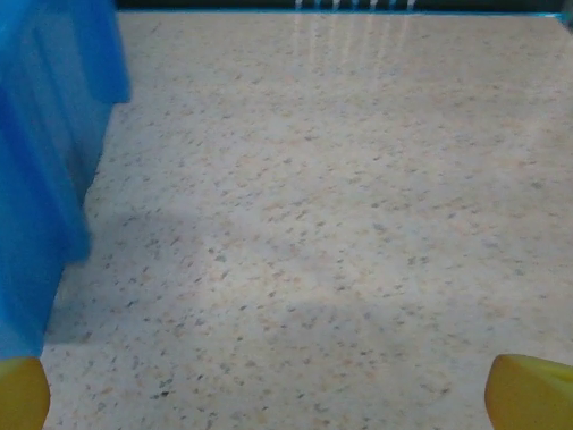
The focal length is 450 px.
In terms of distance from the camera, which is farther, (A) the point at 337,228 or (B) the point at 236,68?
(B) the point at 236,68

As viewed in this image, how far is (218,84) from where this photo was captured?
320 mm

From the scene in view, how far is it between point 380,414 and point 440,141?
0.18 m

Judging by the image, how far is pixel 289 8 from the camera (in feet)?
1.43

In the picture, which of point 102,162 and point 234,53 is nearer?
point 102,162

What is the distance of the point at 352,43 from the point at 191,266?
24.9 centimetres

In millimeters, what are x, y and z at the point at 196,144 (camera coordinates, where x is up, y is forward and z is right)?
(44, 274, -56)

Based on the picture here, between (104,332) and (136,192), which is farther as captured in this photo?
(136,192)

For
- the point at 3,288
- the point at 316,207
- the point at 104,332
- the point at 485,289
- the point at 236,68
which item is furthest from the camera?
the point at 236,68

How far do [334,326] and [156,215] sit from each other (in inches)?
4.32

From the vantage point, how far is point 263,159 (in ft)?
0.88

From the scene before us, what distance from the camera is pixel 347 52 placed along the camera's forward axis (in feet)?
1.18

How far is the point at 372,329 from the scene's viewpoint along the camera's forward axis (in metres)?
0.20

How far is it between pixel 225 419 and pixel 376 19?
1.173ft

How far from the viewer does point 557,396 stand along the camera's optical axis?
0.07m

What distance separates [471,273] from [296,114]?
0.15m

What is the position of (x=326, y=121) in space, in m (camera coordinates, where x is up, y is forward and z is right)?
(0.062, 0.296, 0.026)

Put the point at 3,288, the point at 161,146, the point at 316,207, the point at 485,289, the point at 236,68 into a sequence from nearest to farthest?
the point at 3,288
the point at 485,289
the point at 316,207
the point at 161,146
the point at 236,68

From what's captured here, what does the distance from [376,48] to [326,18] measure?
0.206ft

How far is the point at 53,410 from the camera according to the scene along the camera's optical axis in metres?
0.17

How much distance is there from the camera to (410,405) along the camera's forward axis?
17.6cm

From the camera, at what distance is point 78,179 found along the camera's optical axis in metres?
0.22

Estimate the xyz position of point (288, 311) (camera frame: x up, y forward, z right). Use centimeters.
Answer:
(-4.3, 20.1, 0.1)
